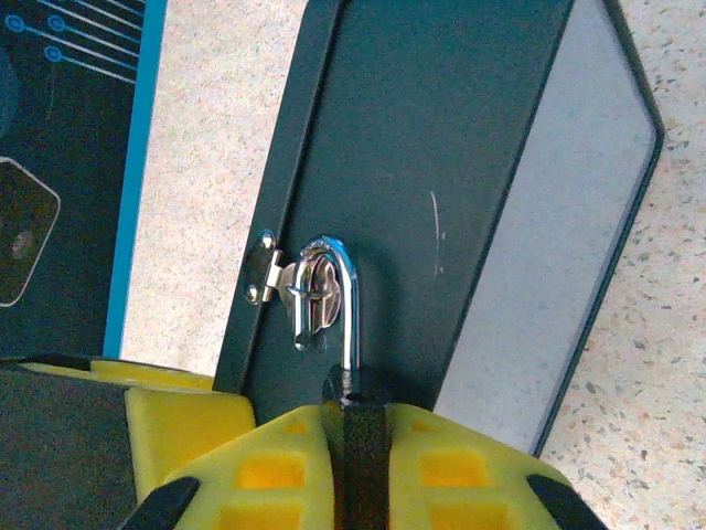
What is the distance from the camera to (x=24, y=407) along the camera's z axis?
9.8 cm

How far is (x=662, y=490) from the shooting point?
16.3cm

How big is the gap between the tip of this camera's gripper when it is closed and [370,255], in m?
0.040

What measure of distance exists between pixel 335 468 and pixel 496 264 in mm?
56

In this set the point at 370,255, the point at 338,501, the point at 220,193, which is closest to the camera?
the point at 338,501

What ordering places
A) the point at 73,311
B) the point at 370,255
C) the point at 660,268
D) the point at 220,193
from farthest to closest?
the point at 73,311 → the point at 220,193 → the point at 660,268 → the point at 370,255

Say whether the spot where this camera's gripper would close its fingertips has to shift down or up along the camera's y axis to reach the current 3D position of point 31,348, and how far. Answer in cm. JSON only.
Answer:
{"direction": "down", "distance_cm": 7.0}

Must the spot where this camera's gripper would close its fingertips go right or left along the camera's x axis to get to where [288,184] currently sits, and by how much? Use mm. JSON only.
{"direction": "left", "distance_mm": 21}

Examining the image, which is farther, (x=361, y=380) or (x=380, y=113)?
(x=380, y=113)

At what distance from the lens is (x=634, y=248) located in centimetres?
17.4

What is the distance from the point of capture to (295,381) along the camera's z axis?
0.392 feet

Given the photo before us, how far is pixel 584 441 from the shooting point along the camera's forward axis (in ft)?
0.596

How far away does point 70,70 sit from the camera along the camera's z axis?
55.0cm

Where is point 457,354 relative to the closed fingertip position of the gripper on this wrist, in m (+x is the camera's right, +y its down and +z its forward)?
(0.021, -0.016, 0.001)

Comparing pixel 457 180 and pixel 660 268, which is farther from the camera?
pixel 660 268

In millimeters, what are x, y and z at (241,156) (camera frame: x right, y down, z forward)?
(-101, -100, 382)

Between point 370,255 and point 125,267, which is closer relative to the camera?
point 370,255

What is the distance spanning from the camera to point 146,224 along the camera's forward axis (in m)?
0.521

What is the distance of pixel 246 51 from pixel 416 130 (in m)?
0.353

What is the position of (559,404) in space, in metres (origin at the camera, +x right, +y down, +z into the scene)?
(0.089, 0.059, 0.187)

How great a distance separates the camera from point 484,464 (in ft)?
0.226

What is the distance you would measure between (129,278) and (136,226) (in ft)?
0.219

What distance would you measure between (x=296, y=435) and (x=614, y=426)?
6.15 inches

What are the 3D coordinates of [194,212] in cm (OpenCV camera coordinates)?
(-16.2, -5.8, 43.7)

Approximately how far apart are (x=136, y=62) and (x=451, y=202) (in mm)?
668

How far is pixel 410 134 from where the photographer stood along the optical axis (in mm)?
100

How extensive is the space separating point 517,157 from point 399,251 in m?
0.032
